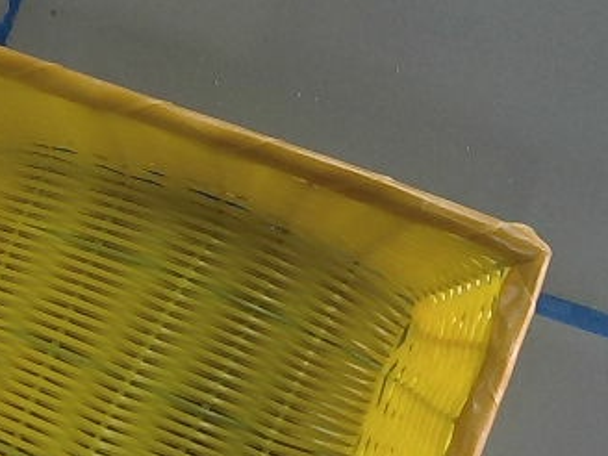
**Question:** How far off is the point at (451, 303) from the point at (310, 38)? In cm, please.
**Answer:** Around 13.7 centimetres.

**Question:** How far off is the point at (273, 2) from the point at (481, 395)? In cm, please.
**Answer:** Around 19.8 centimetres.

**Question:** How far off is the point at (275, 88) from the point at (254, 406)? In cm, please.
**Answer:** Around 14.2 centimetres.

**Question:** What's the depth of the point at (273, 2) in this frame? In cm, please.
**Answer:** Maybe 39.0 centimetres.

